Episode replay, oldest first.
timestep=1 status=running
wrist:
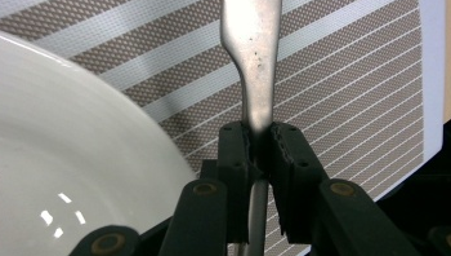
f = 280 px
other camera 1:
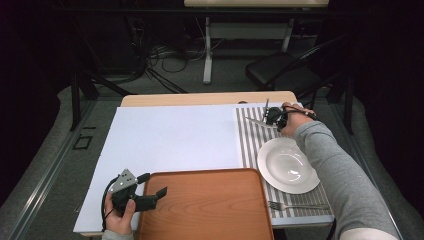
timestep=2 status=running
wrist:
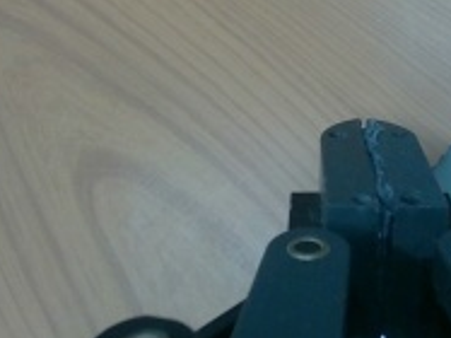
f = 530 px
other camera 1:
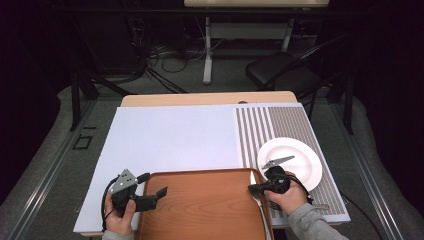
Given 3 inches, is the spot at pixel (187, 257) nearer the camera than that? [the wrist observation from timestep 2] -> No
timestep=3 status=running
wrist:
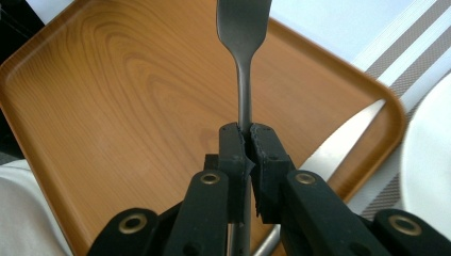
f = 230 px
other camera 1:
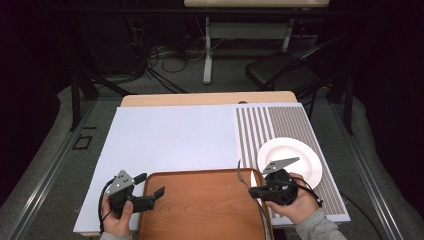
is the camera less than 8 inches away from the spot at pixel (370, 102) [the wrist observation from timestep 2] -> Yes
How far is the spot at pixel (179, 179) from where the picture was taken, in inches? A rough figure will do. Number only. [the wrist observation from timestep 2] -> 5
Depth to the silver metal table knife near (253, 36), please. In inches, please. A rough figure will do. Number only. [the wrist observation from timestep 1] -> 3
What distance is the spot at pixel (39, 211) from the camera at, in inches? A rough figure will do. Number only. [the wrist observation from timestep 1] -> 5
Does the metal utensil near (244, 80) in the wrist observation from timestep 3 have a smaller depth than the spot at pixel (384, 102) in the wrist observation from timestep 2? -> Yes
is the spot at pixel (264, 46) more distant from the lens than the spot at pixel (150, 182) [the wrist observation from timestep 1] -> No
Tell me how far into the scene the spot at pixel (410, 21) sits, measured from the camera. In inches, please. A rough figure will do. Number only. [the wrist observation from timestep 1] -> 7
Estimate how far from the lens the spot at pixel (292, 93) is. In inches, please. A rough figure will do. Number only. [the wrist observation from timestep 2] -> 5
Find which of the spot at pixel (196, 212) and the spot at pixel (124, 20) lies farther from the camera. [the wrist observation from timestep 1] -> spot at pixel (124, 20)
